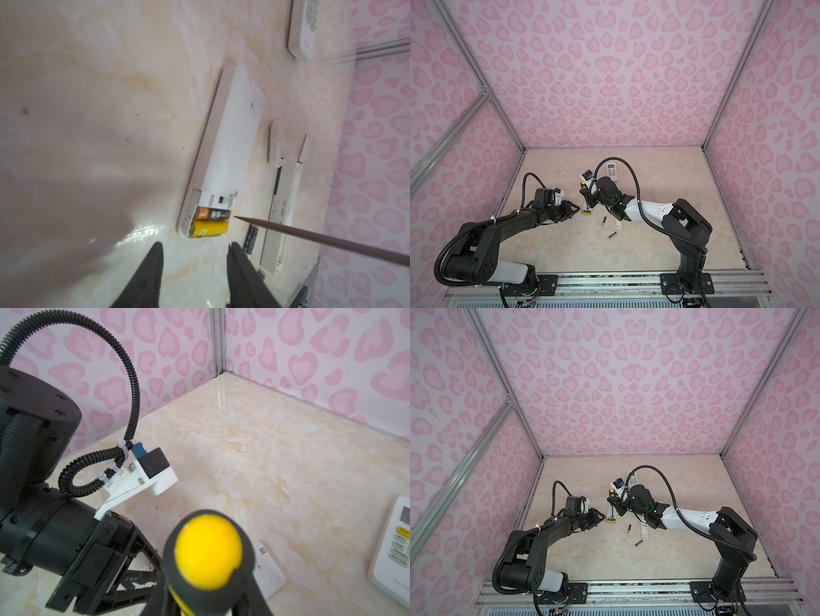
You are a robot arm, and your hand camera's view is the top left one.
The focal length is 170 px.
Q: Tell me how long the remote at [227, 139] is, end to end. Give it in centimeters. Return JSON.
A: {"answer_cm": 12.3}
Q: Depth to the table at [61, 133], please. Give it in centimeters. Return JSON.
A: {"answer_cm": 7.4}
